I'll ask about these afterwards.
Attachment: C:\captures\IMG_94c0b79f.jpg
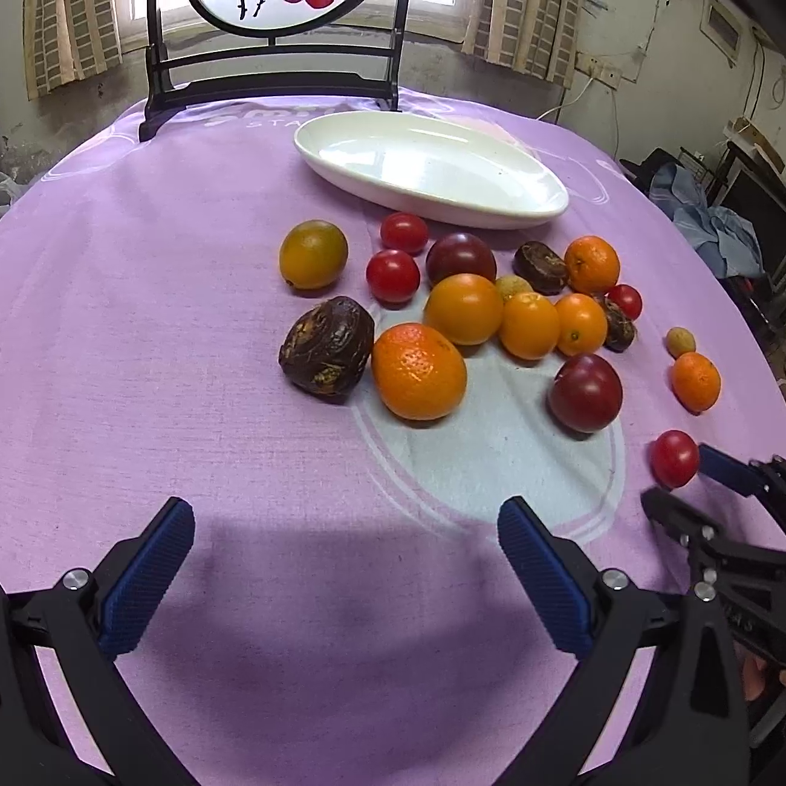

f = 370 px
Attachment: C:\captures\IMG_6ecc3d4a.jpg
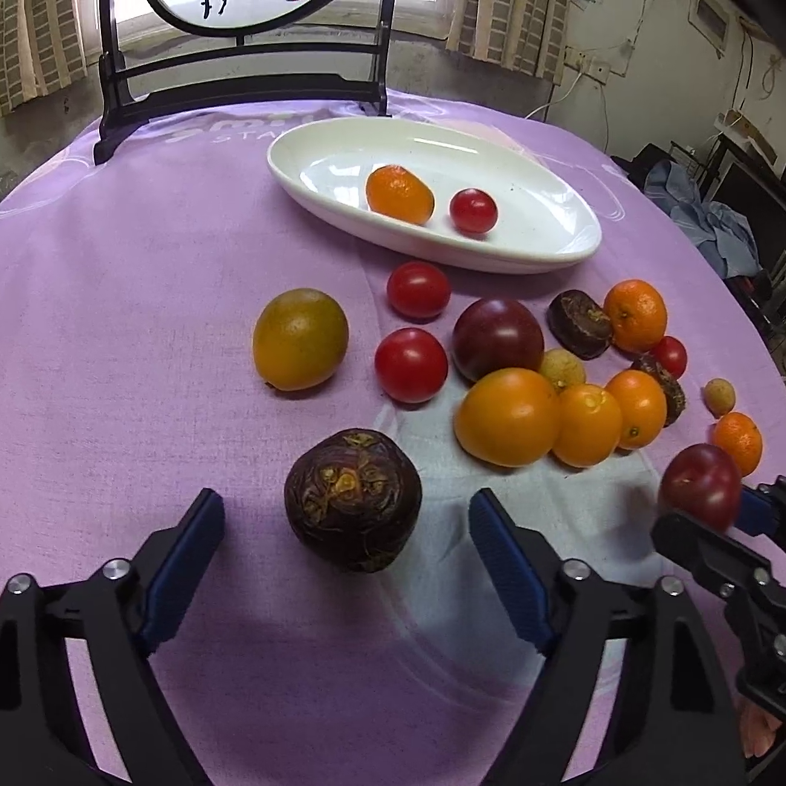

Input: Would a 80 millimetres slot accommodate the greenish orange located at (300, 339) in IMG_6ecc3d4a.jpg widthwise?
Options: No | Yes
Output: Yes
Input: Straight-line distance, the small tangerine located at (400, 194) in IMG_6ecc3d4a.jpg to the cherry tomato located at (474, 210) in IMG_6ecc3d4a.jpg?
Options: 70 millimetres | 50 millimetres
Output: 50 millimetres
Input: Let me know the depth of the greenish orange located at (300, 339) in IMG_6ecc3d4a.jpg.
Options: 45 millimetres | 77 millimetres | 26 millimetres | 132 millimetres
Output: 132 millimetres
